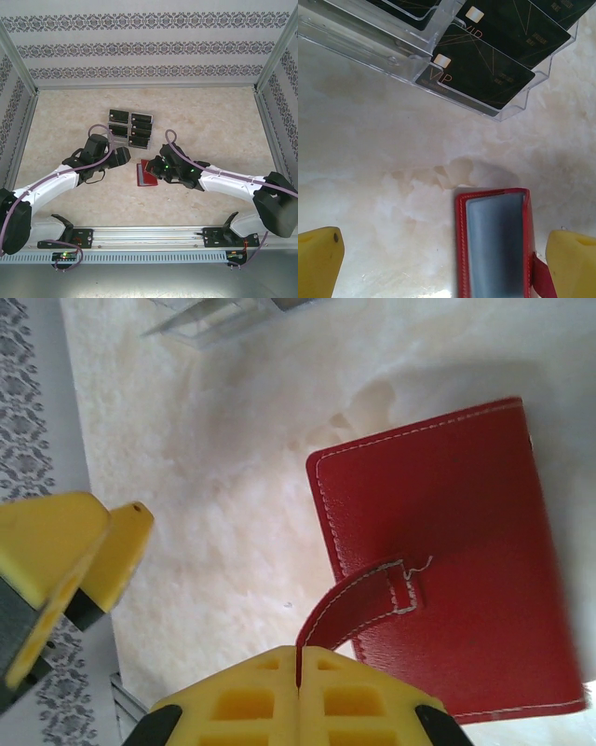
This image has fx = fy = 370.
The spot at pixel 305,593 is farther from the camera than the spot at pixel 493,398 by 9.3 cm.
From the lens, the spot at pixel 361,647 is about 13.3 cm away.
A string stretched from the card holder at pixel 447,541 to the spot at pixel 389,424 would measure 7.1 cm.
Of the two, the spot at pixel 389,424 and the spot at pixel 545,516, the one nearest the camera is the spot at pixel 545,516.
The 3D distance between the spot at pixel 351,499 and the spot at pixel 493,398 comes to 6.7 cm.
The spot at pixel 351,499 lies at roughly 13.0 cm from the camera.
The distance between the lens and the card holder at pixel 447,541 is 12.3 cm.
